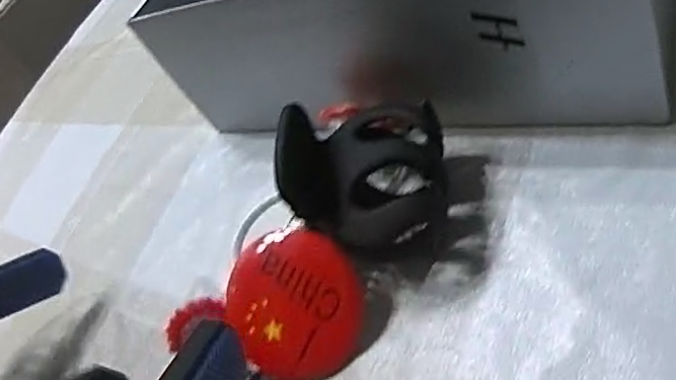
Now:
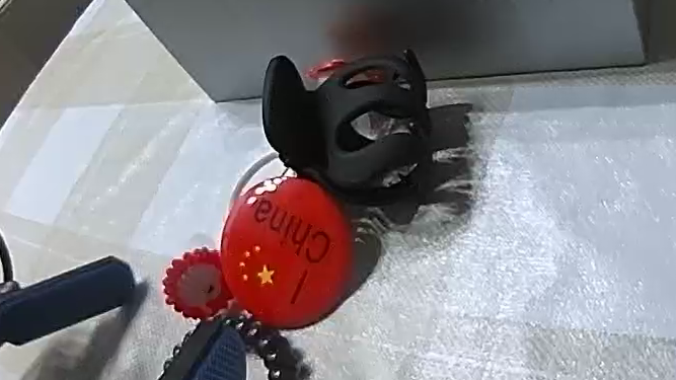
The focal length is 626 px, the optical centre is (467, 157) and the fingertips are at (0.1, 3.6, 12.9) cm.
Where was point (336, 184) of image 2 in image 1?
[348, 243]
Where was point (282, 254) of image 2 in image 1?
[290, 309]
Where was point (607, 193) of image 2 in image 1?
[627, 261]
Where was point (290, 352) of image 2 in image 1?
out of view
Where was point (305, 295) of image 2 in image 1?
[314, 353]
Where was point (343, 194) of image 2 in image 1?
[354, 252]
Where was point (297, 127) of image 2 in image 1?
[308, 179]
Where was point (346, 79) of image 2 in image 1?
[359, 129]
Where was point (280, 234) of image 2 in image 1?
[288, 288]
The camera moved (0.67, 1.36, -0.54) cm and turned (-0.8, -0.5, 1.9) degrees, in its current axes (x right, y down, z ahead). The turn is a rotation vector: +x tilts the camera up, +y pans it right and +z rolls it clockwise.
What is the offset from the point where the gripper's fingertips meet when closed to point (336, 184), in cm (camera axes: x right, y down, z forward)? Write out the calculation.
Same point in image 1: (348, 243)
Lens distortion: small
Without the rotation = (348, 243) rotated by (0.8, 0.5, -1.9) degrees = (357, 238)
Shift in y = 238 - 184 = 54 px
Pixels from centre = 238 - 157 = 81 px
Depth = (focal length * move down - pixels from centre * move ahead) / shift = (626 * 1.36 - 81 * (-0.54)) / 54 = (851.36 - (-43.74)) / 54 = 895.1 / 54 = 16.6 cm
Right of the camera = (x - centre x) * depth / focal length = (336 - 467) * 16.6 / 626 = -3.5 cm
Down from the camera = (y - centre y) * depth / focal length = (184 - 157) * 16.6 / 626 = 0.7 cm
Offset = (right, down, depth) - fingertips = (-3.5, 0.7, 16.6) - (0.1, 3.6, 12.9) = (-3.6, -2.9, 3.7) cm
Would the fingertips close on that exact spot? no
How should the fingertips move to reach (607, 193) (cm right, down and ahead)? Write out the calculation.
Same point in image 1: (627, 261)
Lens distortion: small
Without the rotation = (627, 261) rotated by (0.8, 0.5, -1.9) degrees = (636, 247)
Shift in y = 247 - 193 = 54 px
Pixels from centre = 247 - 157 = 90 px
Depth = (focal length * move down - pixels from centre * move ahead) / shift = (626 * 1.36 - 90 * (-0.54)) / 54 = (851.36 - (-48.6)) / 54 = 899.96 / 54 = 16.7 cm
Right of the camera = (x - centre x) * depth / focal length = (607 - 467) * 16.7 / 626 = 3.7 cm
Down from the camera = (y - centre y) * depth / focal length = (193 - 157) * 16.7 / 626 = 1.0 cm
Offset = (right, down, depth) - fingertips = (3.7, 1.0, 16.7) - (0.1, 3.6, 12.9) = (3.6, -2.6, 3.8) cm
Would the fingertips close on that exact spot? no
